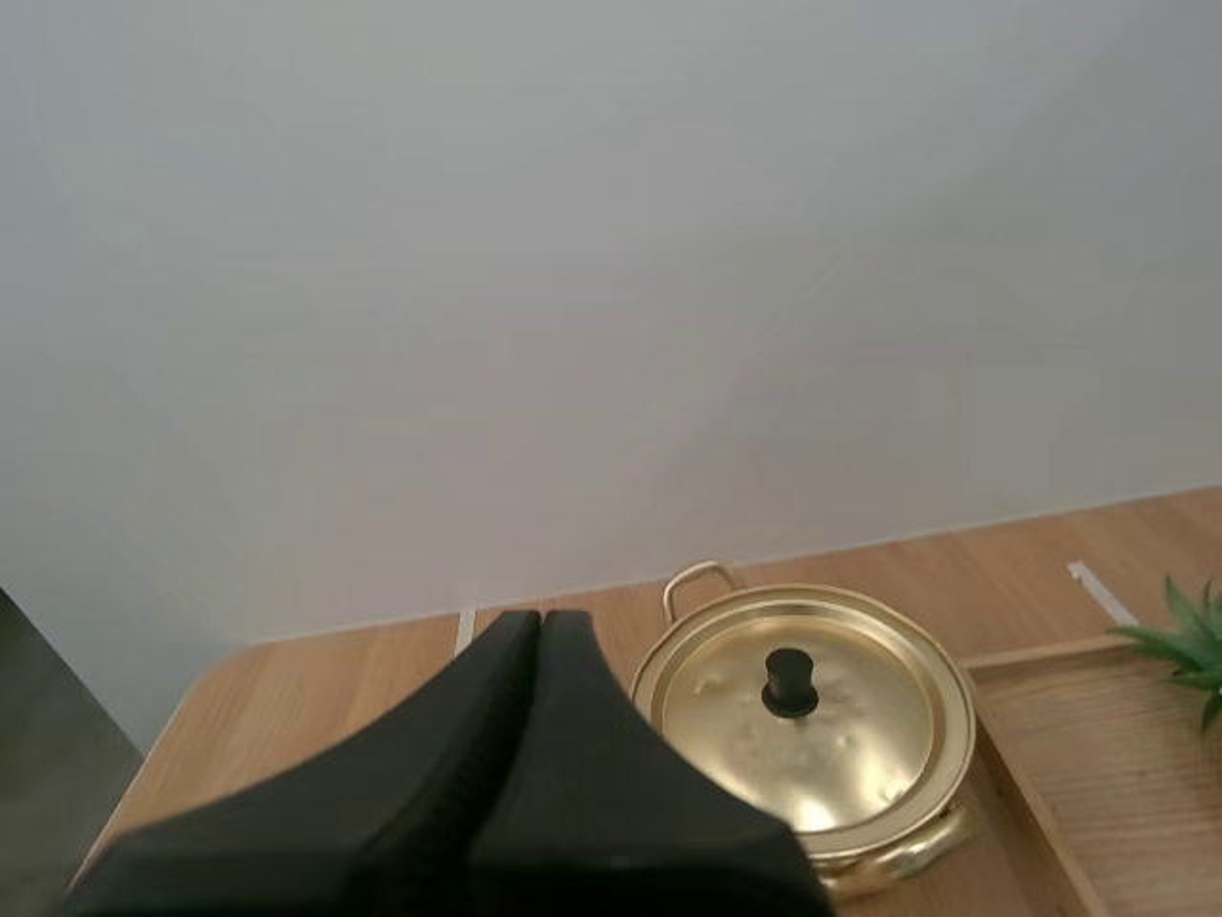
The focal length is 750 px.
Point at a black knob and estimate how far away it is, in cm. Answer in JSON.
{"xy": [791, 696], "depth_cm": 35.9}
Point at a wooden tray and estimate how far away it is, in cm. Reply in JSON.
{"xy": [1110, 778], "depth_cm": 37.7}
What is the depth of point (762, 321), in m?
0.48
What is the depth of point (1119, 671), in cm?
43.0
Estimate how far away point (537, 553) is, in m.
0.57
